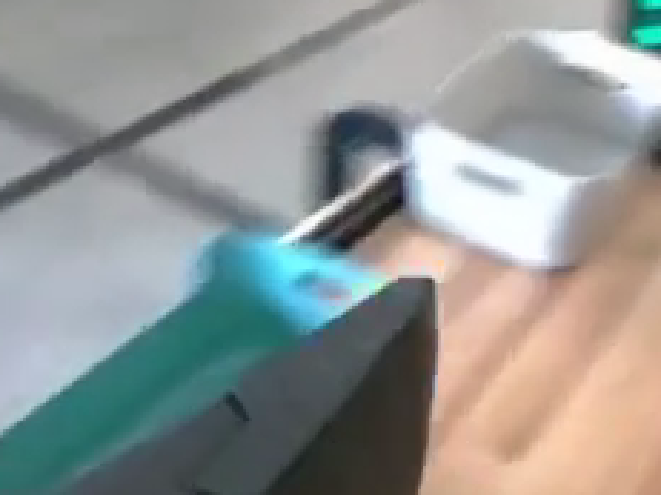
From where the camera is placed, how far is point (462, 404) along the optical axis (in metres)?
0.530

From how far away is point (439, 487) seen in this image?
487 mm

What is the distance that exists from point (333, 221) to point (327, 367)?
561mm

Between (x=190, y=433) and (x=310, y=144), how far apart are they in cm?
226.7

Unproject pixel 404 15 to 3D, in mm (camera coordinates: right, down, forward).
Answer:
(231, -726, 2899)

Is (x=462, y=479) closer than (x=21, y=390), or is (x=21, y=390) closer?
(x=462, y=479)

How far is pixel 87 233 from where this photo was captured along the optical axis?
2.022 meters

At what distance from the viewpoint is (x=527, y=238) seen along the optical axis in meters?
0.608

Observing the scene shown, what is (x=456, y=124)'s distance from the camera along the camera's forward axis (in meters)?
0.681

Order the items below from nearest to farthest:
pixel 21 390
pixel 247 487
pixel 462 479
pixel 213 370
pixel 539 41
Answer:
pixel 247 487
pixel 462 479
pixel 213 370
pixel 539 41
pixel 21 390

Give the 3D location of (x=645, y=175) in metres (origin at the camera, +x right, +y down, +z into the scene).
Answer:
(0.250, -0.056, 0.710)

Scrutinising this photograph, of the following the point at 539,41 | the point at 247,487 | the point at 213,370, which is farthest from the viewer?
the point at 539,41

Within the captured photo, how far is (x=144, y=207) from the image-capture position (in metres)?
2.097

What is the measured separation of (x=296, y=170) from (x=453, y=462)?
69.22 inches

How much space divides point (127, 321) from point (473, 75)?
1245 millimetres

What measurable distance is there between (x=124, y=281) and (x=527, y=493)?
1.504m

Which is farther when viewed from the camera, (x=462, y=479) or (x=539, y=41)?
(x=539, y=41)

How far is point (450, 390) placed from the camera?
0.538 meters

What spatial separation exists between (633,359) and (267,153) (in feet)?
5.891

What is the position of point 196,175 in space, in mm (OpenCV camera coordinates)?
(-286, -164, 2201)

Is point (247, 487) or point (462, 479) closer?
point (247, 487)

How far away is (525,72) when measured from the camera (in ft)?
2.411

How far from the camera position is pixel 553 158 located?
712 millimetres
